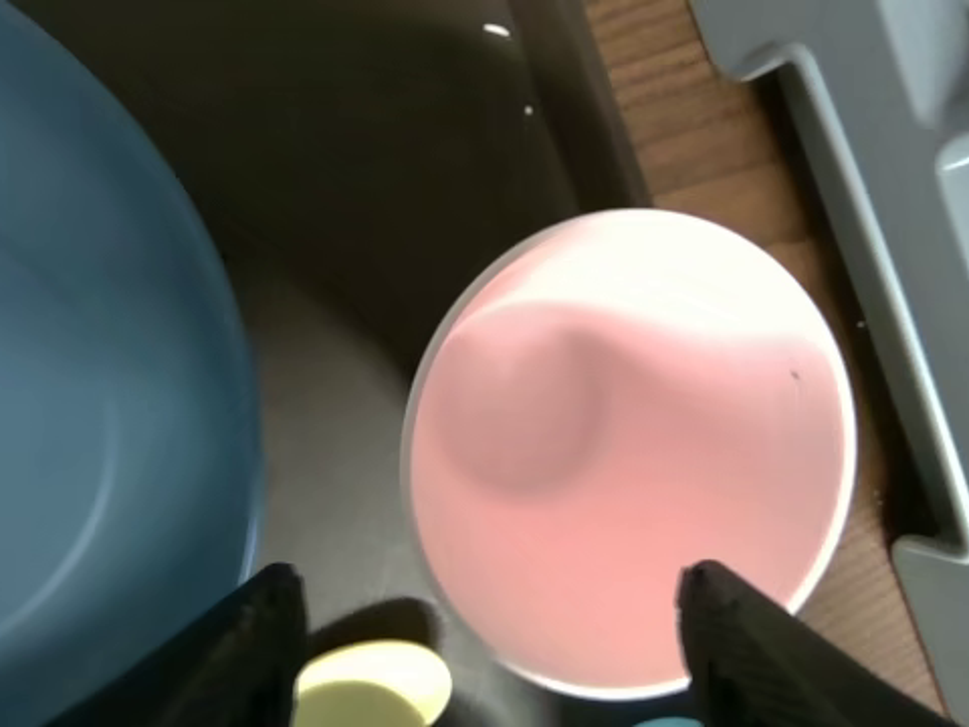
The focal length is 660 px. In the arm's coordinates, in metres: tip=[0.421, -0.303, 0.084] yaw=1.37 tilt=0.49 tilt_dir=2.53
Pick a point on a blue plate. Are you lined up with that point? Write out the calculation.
Blue plate: pixel (49, 463)
Spot straight below the gripper: (475, 586)
Offset right in the image ≈ -0.091 m
Offset up in the image ≈ 0.008 m
Image right, in the arm's axes = (cos(yaw), sin(yaw)) = (cos(1.37), sin(1.37)) = (0.199, 0.980)
Image up, in the arm's axes = (-sin(yaw), cos(yaw)) = (-0.980, 0.199)
Move = offset right × image right + offset up × image up = -0.091 × (0.199, 0.980) + 0.008 × (-0.980, 0.199) = (-0.026, -0.088) m
New position = tip + move = (0.421, -0.303) + (-0.026, -0.088) = (0.395, -0.391) m
Distance to move = √((-0.026)² + (-0.088)²) = 0.092 m
Lined up (within 0.02 m)? 0.092 ≥ 0.02, so no
